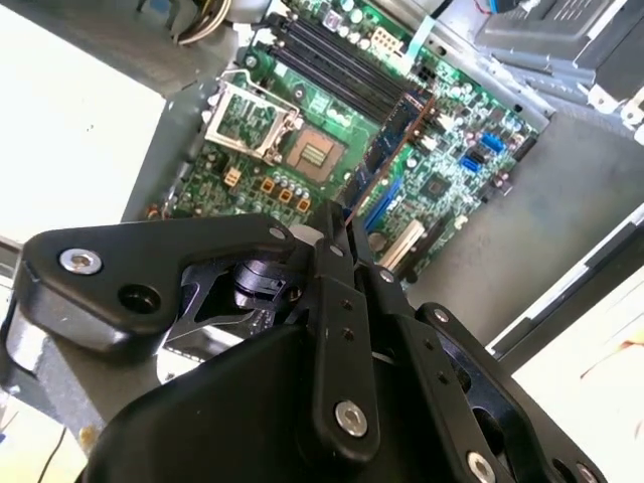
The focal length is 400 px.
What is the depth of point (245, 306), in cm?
10.8
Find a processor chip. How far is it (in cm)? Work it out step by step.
Location: (316, 153)
Edge pixels: (296, 142), (334, 166)
Apparent size = √((334 - 296)² + (166 - 142)²) = 45 px
Actual size ≈ 3.9 cm
Distance = focal length × actual size / apparent size = 400 × 3.9 / 45 = 34.7 cm
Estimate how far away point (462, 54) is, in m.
0.319
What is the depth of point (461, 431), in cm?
6.9
